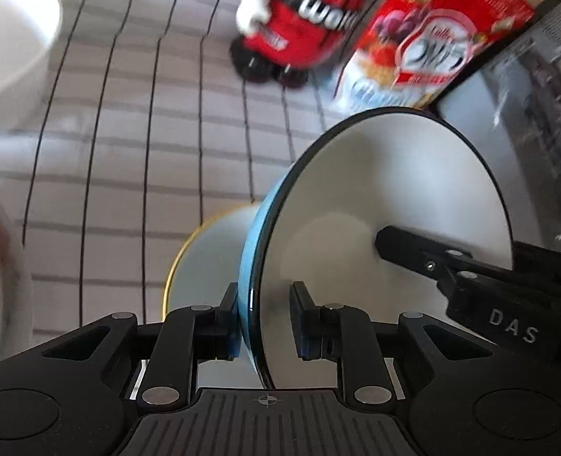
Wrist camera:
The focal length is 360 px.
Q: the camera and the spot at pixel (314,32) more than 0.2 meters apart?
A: yes
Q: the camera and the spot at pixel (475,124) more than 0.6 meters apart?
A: no
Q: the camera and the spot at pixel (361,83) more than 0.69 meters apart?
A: no
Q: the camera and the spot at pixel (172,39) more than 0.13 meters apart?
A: yes
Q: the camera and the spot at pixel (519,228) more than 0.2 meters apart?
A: yes
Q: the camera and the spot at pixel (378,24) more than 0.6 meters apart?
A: no
